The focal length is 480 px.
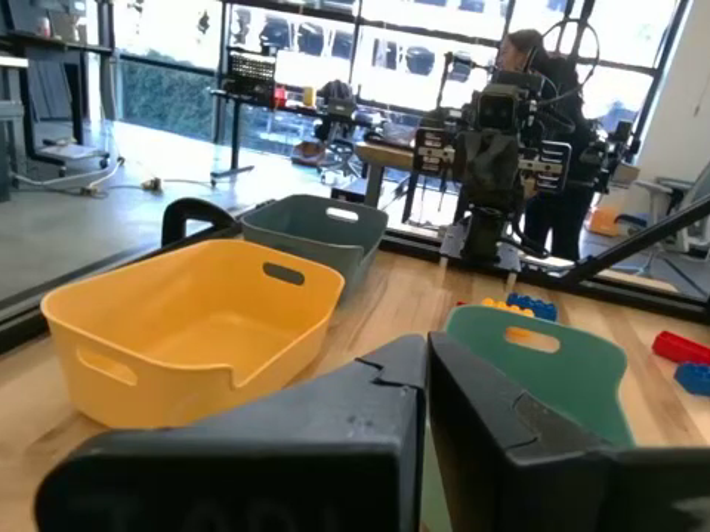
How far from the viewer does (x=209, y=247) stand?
458 mm

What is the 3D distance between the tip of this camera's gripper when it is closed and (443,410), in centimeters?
2.6

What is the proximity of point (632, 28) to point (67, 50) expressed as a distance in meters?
4.011

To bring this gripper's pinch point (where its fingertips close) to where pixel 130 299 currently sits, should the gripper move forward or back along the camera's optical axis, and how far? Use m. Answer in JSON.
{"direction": "forward", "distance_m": 0.275}

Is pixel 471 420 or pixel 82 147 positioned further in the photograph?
pixel 82 147

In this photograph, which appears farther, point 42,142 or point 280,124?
point 280,124

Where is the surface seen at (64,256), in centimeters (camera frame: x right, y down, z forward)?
(-135.9, -4.5, 230.5)

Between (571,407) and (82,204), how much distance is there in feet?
10.556

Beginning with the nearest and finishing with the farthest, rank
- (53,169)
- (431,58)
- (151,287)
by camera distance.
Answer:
(151,287), (53,169), (431,58)

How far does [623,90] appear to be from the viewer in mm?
3491

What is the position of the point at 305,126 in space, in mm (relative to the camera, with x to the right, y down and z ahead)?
(-419, -1198, 4147)

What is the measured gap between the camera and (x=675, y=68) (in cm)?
332.0

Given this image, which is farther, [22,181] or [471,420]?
[22,181]

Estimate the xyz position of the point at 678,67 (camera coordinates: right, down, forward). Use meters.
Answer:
(2.333, -1.438, 3.315)

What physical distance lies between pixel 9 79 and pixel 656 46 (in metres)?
4.435

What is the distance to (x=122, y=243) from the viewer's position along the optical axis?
100.69 inches

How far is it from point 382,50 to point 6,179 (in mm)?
2691

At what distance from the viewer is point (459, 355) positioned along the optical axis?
0.292 feet

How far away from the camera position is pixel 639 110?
349.4cm

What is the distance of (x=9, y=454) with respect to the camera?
0.963 ft

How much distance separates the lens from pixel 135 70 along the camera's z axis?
14.027ft

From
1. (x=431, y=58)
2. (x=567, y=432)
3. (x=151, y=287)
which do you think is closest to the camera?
(x=567, y=432)

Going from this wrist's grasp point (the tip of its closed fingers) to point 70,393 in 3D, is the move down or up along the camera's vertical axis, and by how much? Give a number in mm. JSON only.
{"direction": "down", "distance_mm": 65}

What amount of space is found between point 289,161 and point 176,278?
4107 mm

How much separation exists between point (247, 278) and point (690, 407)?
459mm

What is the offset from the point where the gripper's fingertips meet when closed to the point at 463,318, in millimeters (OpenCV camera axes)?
(77, 24, 294)

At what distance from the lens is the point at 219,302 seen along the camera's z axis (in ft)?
1.555
